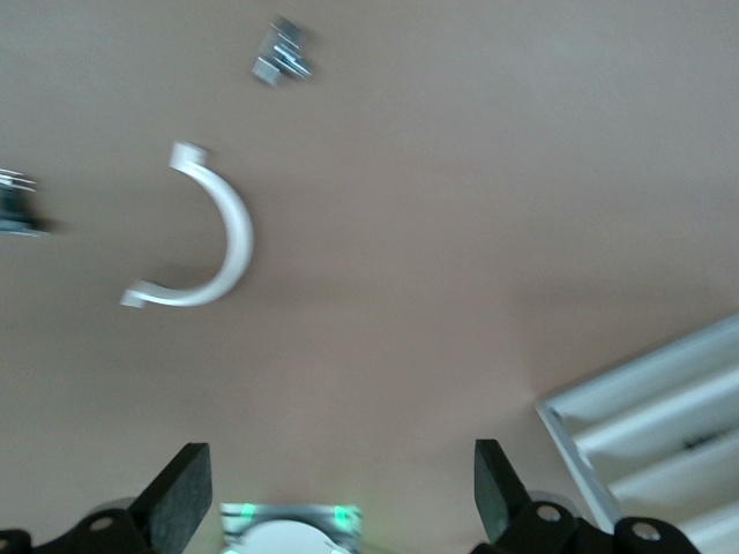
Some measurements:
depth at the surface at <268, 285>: 0.52 m.
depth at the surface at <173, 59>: 0.43 m.
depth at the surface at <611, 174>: 0.48 m.
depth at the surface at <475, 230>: 0.50 m.
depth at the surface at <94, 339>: 0.54 m.
